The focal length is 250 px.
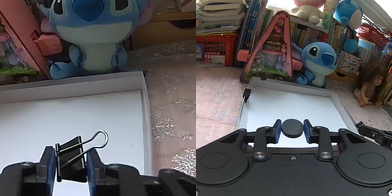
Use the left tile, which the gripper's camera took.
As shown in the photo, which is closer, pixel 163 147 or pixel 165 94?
pixel 163 147

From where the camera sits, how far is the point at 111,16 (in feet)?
1.15

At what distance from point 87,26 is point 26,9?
6.25 inches

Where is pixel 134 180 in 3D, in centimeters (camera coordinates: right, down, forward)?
(1.3, 3.0, 8.4)

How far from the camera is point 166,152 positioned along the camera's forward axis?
26.2 centimetres

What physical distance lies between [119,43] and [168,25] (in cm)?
12.1

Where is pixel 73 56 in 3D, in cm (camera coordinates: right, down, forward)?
(-3.9, -6.8, 39.4)

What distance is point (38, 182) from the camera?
0.291 ft

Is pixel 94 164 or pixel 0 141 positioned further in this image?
pixel 0 141

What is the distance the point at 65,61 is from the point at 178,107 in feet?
0.70

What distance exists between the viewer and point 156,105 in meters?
0.34

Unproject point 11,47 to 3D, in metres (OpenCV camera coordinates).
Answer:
(-0.149, -0.090, 0.406)

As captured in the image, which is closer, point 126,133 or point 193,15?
point 126,133

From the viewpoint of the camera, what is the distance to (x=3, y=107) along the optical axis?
403 mm

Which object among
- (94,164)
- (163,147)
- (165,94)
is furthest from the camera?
(165,94)

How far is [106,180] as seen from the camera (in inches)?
3.62

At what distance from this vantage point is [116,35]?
37.3 centimetres

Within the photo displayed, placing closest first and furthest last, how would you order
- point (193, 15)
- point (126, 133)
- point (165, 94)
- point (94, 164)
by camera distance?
point (94, 164), point (126, 133), point (165, 94), point (193, 15)

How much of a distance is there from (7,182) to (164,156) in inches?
8.35

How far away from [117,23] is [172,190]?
0.32 meters

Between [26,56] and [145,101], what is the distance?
0.698ft

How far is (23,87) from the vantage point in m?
0.40

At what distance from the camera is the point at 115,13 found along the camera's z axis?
0.35 metres
